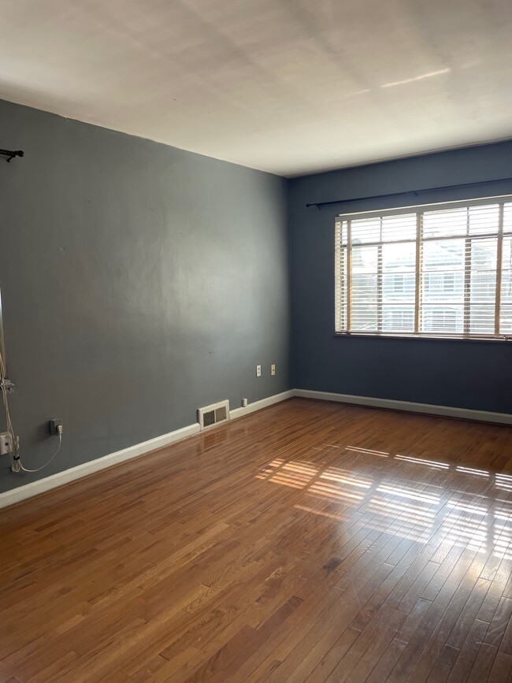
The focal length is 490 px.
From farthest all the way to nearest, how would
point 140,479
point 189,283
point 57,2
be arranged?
point 189,283, point 140,479, point 57,2

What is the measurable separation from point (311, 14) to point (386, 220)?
327 cm

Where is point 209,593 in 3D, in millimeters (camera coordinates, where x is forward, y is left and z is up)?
(2248, 215, -1154)

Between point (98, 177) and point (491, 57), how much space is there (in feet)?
8.92

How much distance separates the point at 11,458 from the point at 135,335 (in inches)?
52.6

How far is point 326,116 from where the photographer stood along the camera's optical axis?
146 inches

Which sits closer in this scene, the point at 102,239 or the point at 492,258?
the point at 102,239

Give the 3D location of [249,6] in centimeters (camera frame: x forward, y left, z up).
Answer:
(215, 3, 147)

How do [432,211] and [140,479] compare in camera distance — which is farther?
[432,211]

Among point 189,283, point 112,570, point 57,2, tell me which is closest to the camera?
point 57,2

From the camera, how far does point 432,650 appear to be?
1.87m

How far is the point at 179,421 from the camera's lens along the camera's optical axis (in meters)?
4.53

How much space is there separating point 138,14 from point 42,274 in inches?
71.2

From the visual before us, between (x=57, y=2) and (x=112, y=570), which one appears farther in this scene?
(x=112, y=570)

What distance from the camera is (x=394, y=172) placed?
5176 mm

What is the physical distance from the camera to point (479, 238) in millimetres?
4750

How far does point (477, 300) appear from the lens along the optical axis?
481 cm

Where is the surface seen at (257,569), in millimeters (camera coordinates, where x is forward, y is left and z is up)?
(2430, -6, -1130)

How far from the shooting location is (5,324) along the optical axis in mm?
3182

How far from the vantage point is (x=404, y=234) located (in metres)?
5.18

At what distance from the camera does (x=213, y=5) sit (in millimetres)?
2125

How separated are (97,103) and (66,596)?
9.66ft

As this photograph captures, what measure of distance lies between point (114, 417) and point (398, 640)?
8.73 ft
